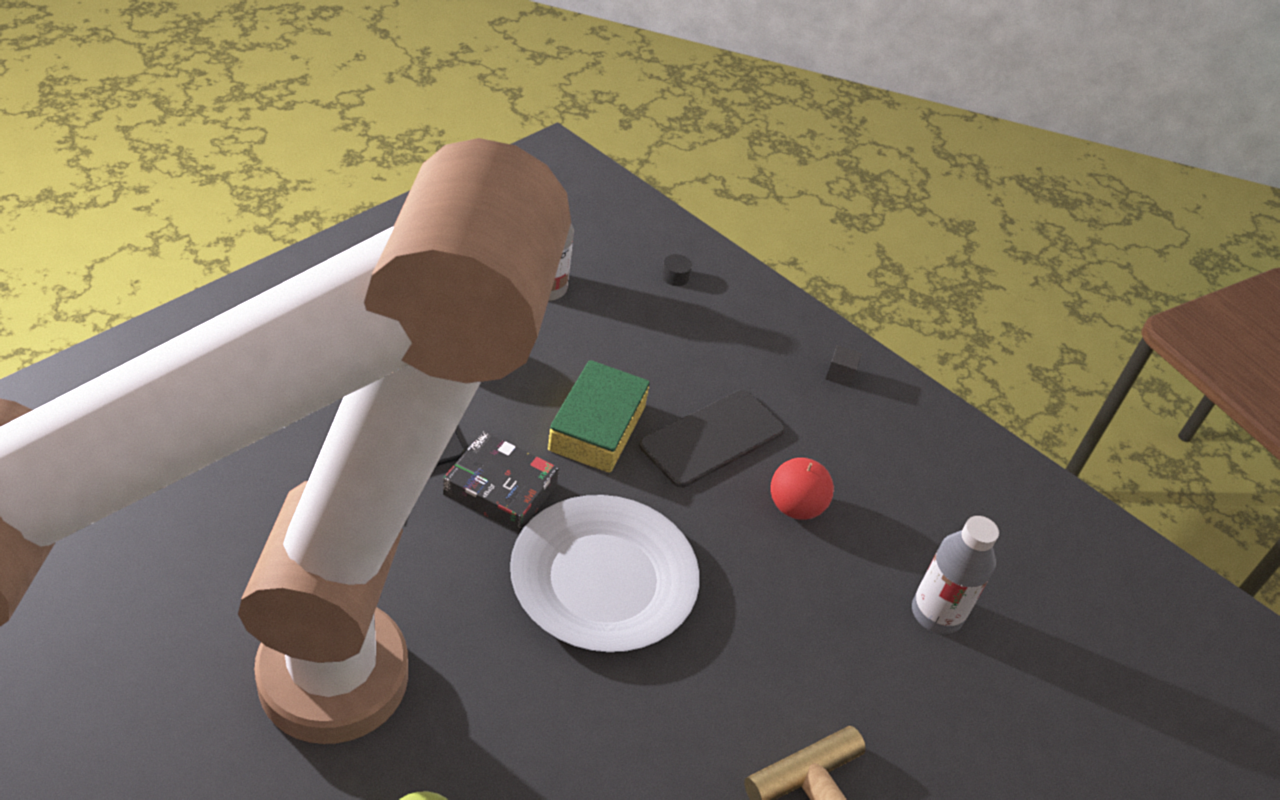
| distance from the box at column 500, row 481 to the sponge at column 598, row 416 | 0.13 meters |
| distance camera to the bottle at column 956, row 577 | 1.13 meters |
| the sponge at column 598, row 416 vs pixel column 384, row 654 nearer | pixel column 384, row 654 |
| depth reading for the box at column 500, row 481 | 1.21 meters |
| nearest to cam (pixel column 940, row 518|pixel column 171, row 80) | pixel column 940, row 518 |
